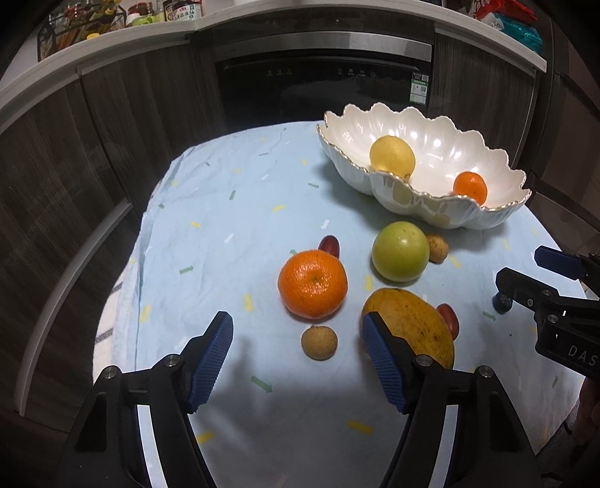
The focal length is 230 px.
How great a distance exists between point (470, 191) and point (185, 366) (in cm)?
29.0

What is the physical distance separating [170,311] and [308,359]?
4.57 inches

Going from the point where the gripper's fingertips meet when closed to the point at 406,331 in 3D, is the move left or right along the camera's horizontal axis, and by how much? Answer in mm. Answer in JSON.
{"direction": "right", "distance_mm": 62}

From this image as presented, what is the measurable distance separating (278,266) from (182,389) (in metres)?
0.137

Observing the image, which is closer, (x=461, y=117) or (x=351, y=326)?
(x=351, y=326)

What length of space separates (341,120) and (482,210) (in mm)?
228

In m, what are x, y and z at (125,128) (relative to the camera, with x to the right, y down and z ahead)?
(-0.371, -0.274, 0.337)

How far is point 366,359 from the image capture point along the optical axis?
136 millimetres

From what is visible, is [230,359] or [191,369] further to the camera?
[230,359]

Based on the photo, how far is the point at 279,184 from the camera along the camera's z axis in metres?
0.270

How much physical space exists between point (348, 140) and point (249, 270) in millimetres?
225

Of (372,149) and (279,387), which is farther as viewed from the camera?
(372,149)

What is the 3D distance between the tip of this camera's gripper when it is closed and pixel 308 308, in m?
0.013

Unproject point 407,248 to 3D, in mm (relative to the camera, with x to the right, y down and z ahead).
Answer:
(79, -5, 151)

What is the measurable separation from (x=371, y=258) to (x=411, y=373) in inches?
5.22

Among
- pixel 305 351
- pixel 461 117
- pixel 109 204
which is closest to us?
pixel 305 351

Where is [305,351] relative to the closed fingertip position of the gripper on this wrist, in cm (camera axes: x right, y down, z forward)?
(0.6, 2.5, 0.5)

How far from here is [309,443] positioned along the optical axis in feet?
0.338

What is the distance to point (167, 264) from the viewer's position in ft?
0.644

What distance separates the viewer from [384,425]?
0.105 metres

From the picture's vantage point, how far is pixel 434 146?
11.81 inches

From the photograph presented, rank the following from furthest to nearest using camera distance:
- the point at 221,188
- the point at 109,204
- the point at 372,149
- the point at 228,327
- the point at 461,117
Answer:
1. the point at 461,117
2. the point at 109,204
3. the point at 221,188
4. the point at 372,149
5. the point at 228,327

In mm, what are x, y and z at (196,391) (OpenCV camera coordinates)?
(-35, 47, 64)

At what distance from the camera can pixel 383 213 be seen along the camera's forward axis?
0.753 feet

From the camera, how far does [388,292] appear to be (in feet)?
0.436

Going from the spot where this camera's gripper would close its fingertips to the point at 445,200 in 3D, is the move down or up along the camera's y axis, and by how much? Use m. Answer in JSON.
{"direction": "up", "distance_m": 0.077}

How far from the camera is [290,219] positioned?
22.9cm
